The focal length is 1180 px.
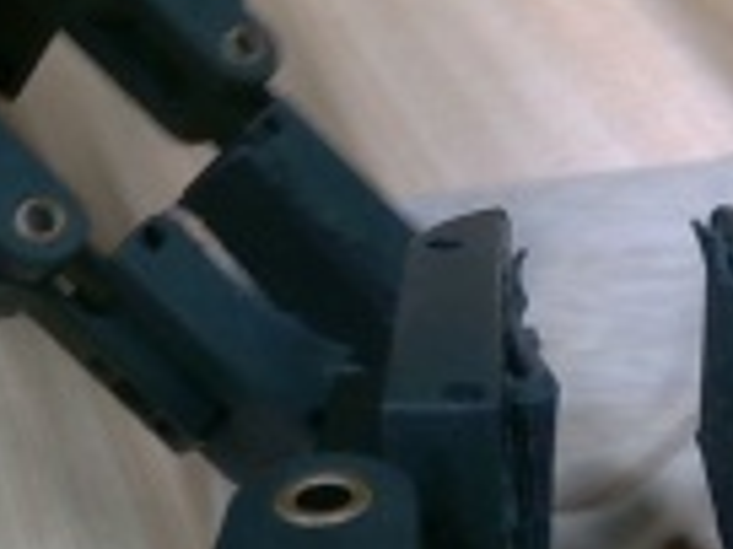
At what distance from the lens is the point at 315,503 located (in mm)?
67

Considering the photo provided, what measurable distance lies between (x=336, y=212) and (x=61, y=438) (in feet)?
0.195

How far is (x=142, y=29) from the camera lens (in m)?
0.149

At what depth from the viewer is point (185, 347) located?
13.4 centimetres

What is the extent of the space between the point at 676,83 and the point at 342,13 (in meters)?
0.064

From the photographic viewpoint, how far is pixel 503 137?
199 mm

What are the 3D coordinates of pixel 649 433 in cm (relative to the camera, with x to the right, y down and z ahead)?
(3.7, 2.1, 15.2)

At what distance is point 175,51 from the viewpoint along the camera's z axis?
0.148 m

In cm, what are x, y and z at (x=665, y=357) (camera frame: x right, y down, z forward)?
(4.1, 1.1, 15.7)

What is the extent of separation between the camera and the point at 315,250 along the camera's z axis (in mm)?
143

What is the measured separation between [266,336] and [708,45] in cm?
11.3

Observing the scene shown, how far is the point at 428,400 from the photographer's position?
7.0 cm

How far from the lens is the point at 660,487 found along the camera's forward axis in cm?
15.2

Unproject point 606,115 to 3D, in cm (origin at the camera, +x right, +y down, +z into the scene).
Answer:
(4.2, -2.8, 19.9)

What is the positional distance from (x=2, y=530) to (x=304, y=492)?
0.113 m

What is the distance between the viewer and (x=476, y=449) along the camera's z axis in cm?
6.9
